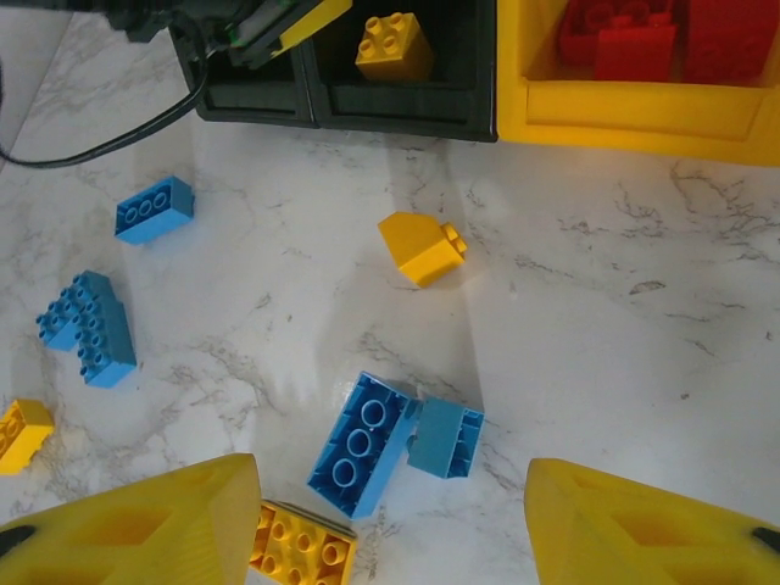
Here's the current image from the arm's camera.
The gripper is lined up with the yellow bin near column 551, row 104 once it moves seven centimetres to the right and six centimetres up.
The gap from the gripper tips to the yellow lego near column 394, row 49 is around twenty-five centimetres.
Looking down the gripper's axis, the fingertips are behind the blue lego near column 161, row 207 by twenty-nine centimetres.
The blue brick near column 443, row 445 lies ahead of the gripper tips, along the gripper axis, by nine centimetres.
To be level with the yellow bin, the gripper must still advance seventeen centimetres.
